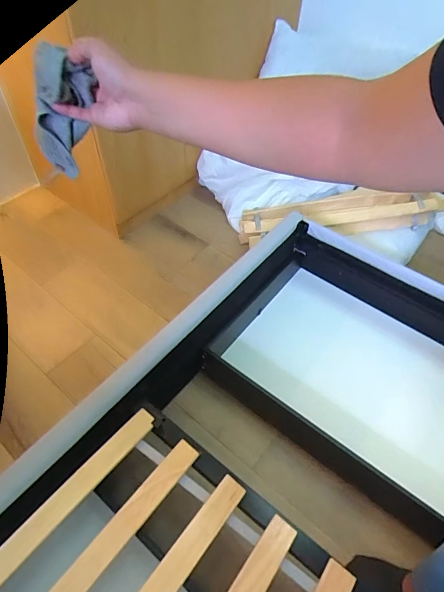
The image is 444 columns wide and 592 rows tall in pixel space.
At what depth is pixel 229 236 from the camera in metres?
1.48

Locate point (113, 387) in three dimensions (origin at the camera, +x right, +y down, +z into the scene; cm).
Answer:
(-23.1, 19.6, 76.7)

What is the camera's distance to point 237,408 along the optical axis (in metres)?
1.09

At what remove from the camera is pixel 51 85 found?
39.5cm

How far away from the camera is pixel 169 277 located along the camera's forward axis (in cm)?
132.9

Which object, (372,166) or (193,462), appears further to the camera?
(193,462)

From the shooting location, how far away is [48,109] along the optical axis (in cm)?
42.7

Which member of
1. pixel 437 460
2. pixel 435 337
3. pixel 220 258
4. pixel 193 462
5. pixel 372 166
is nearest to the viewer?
pixel 372 166

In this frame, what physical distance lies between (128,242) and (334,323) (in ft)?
2.66

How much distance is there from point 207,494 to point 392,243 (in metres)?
1.17

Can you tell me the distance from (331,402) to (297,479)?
0.28 metres

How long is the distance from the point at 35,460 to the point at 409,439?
1023 mm

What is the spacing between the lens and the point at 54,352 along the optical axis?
3.602 ft

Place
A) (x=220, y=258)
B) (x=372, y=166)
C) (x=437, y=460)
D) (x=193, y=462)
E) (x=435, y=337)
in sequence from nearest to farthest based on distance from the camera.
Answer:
1. (x=372, y=166)
2. (x=193, y=462)
3. (x=437, y=460)
4. (x=435, y=337)
5. (x=220, y=258)

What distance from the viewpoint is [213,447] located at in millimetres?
1006

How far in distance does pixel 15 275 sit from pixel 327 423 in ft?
3.75

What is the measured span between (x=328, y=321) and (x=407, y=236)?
50.4cm

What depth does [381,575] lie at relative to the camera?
0.84 metres

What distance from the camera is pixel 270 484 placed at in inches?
37.84

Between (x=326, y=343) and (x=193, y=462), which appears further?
(x=326, y=343)

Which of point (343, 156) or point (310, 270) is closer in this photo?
point (343, 156)

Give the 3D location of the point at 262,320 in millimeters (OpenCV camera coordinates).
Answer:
(140, 83, 1233)

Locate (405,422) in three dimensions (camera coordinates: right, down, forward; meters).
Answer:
(0.575, 0.398, 1.127)
